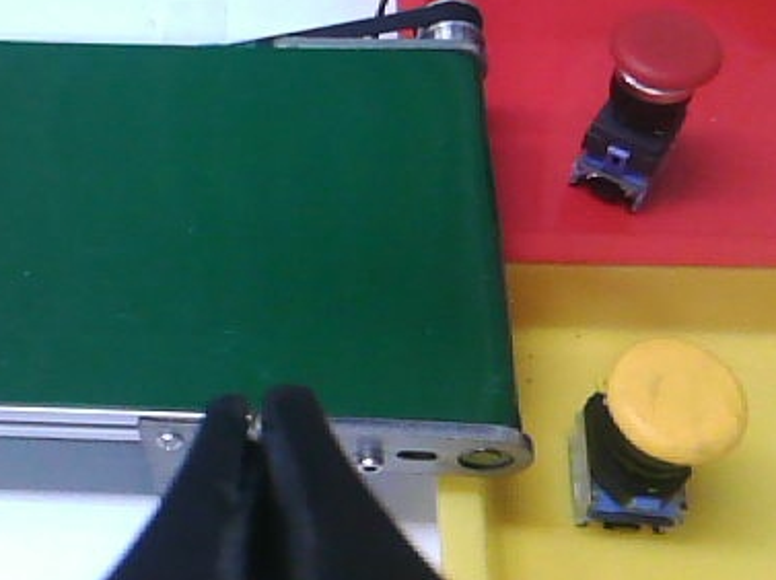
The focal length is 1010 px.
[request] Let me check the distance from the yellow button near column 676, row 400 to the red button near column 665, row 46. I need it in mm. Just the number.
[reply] 137
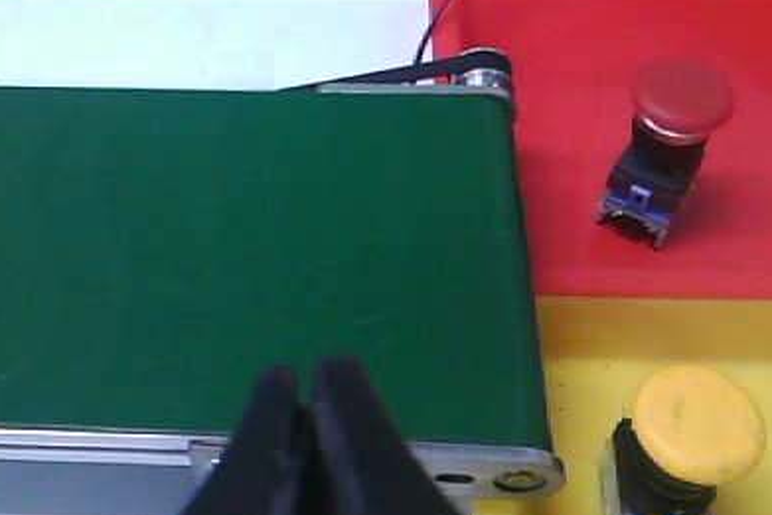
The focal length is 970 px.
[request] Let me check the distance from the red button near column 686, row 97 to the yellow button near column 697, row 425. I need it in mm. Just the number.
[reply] 133
